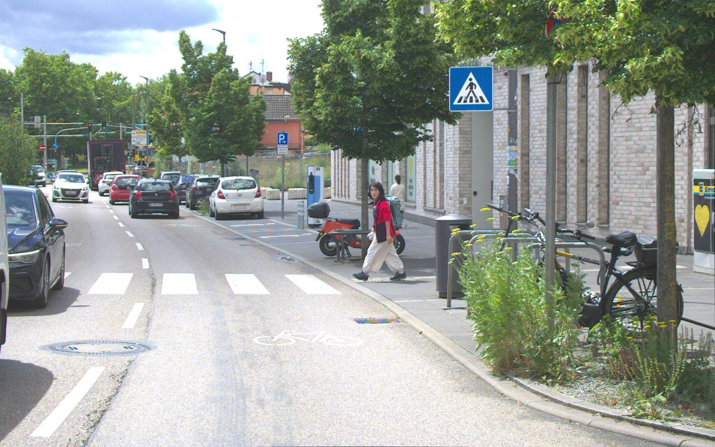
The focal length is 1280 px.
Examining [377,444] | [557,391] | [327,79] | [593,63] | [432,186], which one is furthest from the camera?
[432,186]

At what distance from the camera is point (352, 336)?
12.9 meters

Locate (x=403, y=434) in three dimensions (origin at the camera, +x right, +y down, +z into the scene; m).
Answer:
(0.30, 1.33, 7.92)

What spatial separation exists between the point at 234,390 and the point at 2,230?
2.14 metres

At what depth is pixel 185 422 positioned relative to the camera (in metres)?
8.24

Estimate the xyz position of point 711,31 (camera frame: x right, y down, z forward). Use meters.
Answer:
(2.13, -1.11, 7.62)

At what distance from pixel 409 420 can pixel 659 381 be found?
1622 mm

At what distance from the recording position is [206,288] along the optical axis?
1852cm

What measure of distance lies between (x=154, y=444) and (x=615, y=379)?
3.78 meters

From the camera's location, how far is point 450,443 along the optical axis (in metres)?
7.66

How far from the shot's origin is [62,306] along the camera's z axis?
50.4 ft

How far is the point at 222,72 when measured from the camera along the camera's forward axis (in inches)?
1975

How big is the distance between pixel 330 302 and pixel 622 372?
755 cm

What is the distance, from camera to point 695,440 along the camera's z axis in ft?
24.9

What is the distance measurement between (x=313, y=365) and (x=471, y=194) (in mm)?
21909

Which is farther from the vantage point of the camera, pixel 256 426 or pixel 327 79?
pixel 327 79

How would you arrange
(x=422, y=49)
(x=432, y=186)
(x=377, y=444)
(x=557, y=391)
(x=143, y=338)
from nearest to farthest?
(x=377, y=444), (x=557, y=391), (x=143, y=338), (x=422, y=49), (x=432, y=186)

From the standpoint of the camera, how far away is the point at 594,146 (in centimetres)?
2635

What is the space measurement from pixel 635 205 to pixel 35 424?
59.9 feet

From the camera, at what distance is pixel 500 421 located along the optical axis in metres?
8.37

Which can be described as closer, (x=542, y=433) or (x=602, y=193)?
(x=542, y=433)

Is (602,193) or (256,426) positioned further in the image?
(602,193)

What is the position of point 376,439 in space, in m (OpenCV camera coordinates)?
(0.13, 1.34, 7.78)
